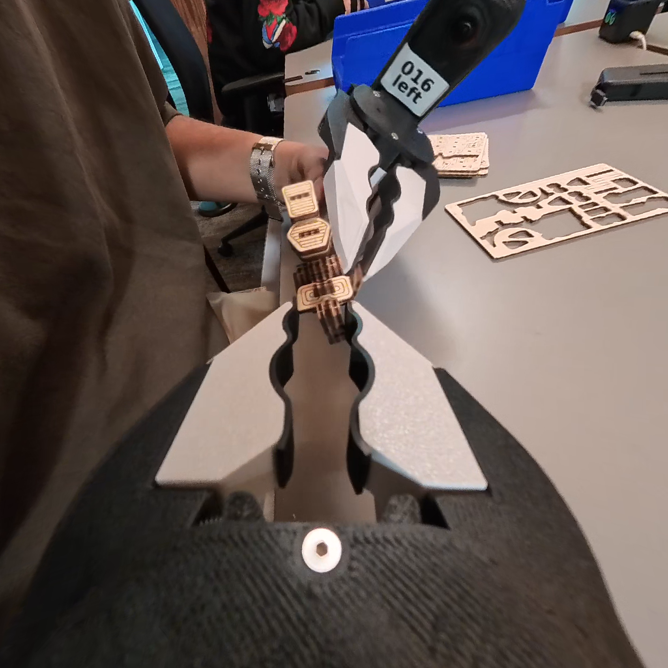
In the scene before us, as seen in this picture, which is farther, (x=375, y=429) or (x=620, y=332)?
(x=620, y=332)

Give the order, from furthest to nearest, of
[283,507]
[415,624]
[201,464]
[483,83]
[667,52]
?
[667,52] > [483,83] > [283,507] > [201,464] > [415,624]

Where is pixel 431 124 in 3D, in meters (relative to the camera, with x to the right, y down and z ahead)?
(0.136, -0.297, 0.453)

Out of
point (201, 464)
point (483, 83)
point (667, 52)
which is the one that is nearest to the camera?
point (201, 464)

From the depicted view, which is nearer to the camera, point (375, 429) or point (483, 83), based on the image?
point (375, 429)

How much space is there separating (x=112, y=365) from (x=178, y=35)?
1.210 meters

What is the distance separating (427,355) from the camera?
0.216m

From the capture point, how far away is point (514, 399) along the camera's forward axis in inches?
7.48

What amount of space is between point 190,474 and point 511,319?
22.5cm

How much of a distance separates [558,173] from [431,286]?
0.211 m

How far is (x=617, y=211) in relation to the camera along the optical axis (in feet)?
0.909

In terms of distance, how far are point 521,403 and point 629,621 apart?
3.66 inches

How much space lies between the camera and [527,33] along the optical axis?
419 mm

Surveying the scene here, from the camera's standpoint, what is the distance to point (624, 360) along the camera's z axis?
196mm

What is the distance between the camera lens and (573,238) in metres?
0.266

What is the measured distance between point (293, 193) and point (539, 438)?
0.586ft

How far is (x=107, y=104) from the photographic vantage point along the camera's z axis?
21.4 cm

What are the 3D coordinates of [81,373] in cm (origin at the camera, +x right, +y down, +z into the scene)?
(-15.9, 2.5, 19.3)

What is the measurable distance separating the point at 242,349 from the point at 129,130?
0.237m

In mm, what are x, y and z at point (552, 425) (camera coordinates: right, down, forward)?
(118, 50, 178)

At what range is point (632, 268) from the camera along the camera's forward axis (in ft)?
0.784

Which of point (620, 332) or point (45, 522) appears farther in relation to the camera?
point (620, 332)

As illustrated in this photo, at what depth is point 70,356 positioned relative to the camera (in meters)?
0.190
